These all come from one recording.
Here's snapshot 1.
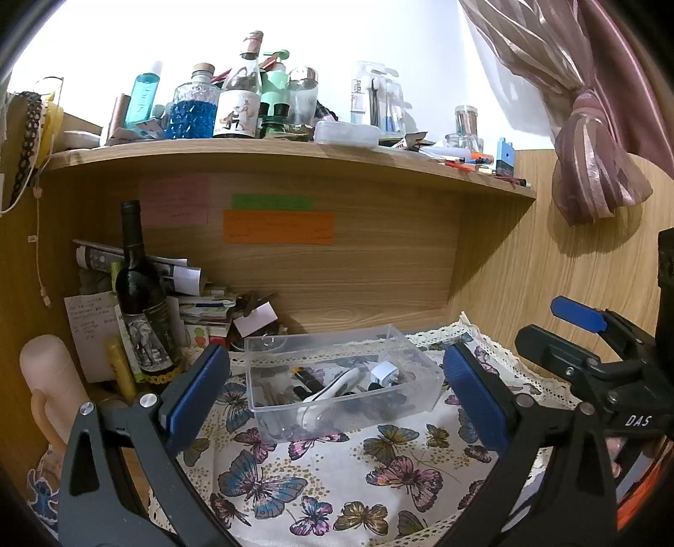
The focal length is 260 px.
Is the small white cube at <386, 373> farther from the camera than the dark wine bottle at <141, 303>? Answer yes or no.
yes
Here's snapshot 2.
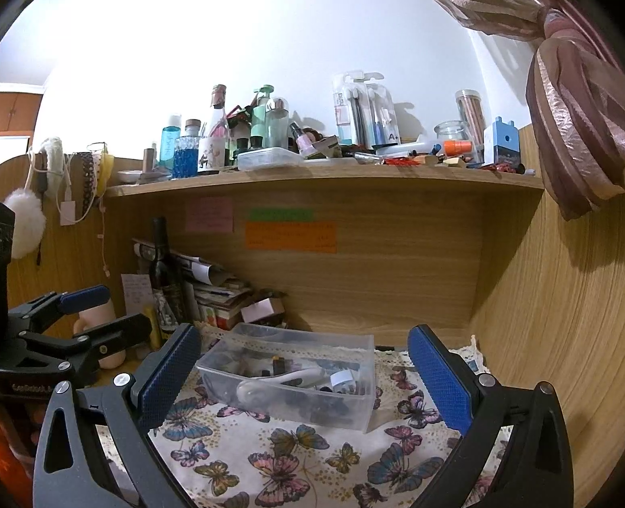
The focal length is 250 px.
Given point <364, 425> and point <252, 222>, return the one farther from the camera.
point <252, 222>
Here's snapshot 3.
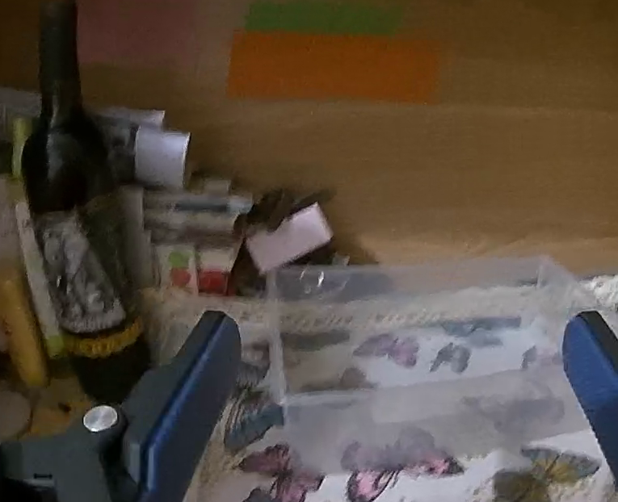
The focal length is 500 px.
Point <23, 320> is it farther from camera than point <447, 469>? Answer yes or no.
yes
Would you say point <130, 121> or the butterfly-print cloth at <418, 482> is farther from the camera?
point <130, 121>
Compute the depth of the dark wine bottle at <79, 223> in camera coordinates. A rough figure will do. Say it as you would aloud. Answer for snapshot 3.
thirty centimetres
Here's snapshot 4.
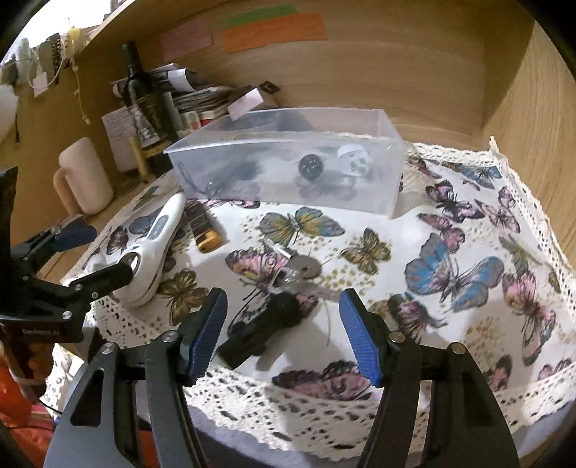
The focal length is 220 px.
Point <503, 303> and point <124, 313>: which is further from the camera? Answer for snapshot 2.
point <124, 313>
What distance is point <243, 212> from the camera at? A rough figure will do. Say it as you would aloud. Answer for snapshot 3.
forty centimetres
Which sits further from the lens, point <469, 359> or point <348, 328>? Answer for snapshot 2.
point <348, 328>
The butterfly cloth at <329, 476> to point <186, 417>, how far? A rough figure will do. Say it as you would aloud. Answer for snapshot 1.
twenty-five centimetres
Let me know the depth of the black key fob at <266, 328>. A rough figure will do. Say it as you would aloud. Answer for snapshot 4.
twelve centimetres
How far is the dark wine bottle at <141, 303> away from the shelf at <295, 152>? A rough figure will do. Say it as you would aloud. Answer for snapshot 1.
twenty-five centimetres
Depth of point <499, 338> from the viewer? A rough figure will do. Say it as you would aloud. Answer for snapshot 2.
thirty-one centimetres
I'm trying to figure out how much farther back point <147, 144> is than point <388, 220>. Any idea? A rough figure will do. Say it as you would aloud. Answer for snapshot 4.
twelve centimetres
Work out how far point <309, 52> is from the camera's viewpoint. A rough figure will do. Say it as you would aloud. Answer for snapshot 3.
forty-four centimetres
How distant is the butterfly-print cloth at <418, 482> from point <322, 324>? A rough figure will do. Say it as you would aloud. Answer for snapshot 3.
eighteen centimetres
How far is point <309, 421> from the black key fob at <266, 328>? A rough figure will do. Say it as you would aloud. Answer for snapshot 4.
six centimetres
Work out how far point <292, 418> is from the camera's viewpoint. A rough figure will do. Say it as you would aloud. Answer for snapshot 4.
nine centimetres
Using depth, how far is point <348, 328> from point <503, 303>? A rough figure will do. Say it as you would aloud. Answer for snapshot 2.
thirty-three centimetres
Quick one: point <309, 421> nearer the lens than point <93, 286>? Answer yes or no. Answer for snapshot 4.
yes
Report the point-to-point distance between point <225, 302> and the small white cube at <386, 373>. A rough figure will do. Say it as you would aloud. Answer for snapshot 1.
twenty-seven centimetres
